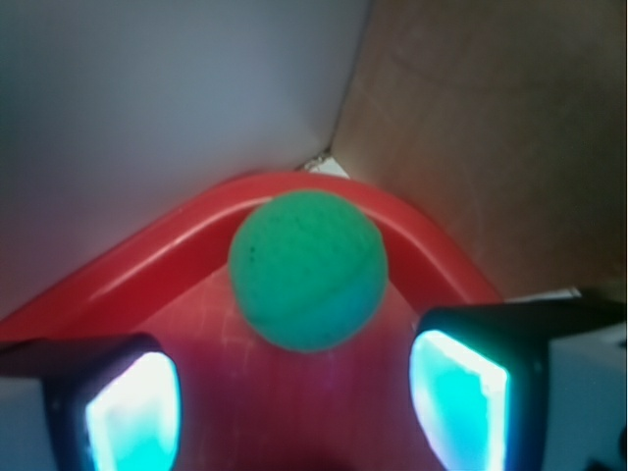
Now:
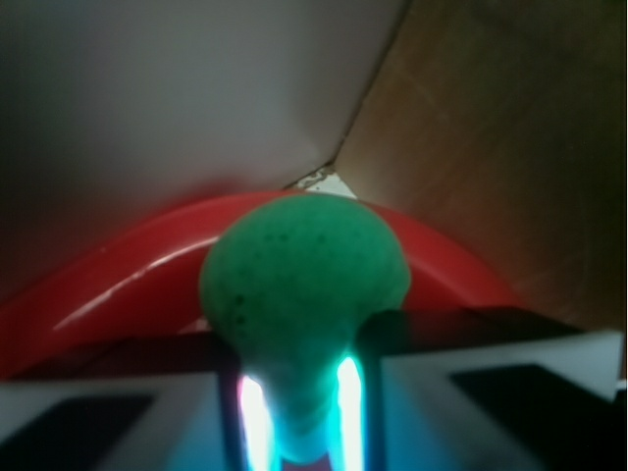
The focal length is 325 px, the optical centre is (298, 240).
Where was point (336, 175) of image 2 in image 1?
[332, 158]
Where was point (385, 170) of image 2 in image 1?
[361, 154]
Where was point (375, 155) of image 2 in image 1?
[354, 143]
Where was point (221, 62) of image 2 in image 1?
[245, 100]
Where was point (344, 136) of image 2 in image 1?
[335, 130]
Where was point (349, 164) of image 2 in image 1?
[340, 150]
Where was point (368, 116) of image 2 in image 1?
[347, 117]
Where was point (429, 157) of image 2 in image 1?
[384, 145]
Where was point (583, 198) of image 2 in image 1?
[466, 167]
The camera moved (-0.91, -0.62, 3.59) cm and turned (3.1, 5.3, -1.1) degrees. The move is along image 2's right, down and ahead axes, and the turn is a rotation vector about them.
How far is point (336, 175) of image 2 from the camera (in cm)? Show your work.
Match in image 1: (332, 158)
Lens distortion: small
With the camera's turn undone = (332, 158) rotated by (-3.1, -5.3, 1.1) degrees = (303, 177)
Shift in x = 303 - 336 = -33 px
Pixels from centre = 303 - 298 = 5 px
Depth = (focal length * move right - pixels from centre * move ahead) / shift = (325 * (-0.91) - 5 * 3.59) / (-33) = (-295.75 - 17.95) / (-33) = -313.7 / (-33) = 9.5 cm
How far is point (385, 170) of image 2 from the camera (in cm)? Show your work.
Match in image 1: (361, 154)
Lens distortion: small
With the camera's turn undone = (361, 154) rotated by (-3.1, -5.3, 1.1) degrees = (331, 175)
Shift in x = 331 - 385 = -54 px
Pixels from centre = 331 - 298 = 33 px
Depth = (focal length * move right - pixels from centre * move ahead) / shift = (325 * (-0.91) - 33 * 3.59) / (-54) = (-295.75 - 118.47) / (-54) = -414.22 / (-54) = 7.7 cm
